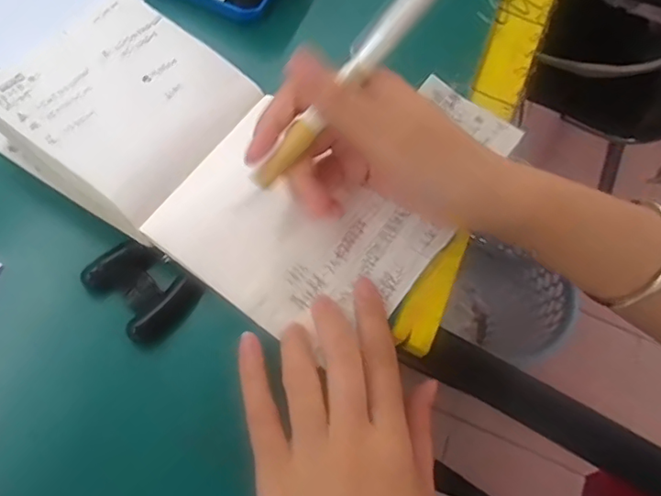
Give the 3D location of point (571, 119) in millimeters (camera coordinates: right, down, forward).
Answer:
(375, -209, 966)

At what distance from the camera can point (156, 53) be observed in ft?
1.046

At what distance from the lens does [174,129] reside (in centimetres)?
30.1

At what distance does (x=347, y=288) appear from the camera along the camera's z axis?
30.6 centimetres

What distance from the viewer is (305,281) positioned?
30.3cm

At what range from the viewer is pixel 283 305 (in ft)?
0.964

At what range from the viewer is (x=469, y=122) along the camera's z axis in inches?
13.66

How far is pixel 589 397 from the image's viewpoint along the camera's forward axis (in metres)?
0.935

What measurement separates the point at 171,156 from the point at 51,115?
0.067 metres

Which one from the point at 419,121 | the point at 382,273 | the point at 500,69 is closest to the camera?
the point at 419,121

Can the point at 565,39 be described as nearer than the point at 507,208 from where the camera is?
No

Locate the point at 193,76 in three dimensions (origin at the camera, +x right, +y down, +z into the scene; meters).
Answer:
(-0.082, -0.103, 0.321)

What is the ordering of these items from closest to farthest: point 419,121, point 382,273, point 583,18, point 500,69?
point 419,121 < point 382,273 < point 500,69 < point 583,18

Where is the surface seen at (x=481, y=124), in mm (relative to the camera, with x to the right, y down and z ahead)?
(86, -74, 347)

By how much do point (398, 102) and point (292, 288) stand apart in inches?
4.25

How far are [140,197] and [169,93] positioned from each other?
0.072 meters

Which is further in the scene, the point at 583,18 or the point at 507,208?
the point at 583,18

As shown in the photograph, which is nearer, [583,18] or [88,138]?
[88,138]

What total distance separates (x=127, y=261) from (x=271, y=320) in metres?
0.082

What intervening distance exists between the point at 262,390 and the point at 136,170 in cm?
12.8

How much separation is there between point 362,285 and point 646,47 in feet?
2.382

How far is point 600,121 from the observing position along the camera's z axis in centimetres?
95.3

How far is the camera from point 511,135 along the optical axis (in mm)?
347
